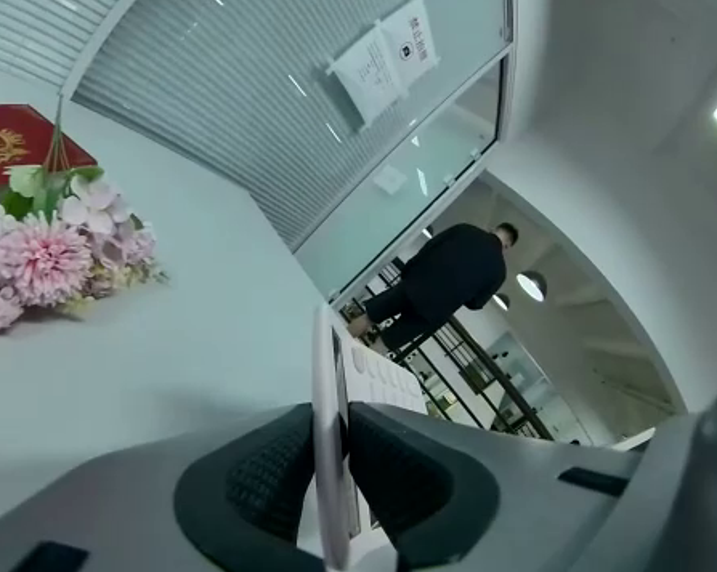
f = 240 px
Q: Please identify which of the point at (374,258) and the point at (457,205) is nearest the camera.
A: That would be the point at (374,258).
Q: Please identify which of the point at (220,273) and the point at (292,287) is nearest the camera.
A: That would be the point at (220,273).
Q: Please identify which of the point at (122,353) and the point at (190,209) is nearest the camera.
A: That would be the point at (122,353).
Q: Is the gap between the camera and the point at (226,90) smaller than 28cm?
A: No
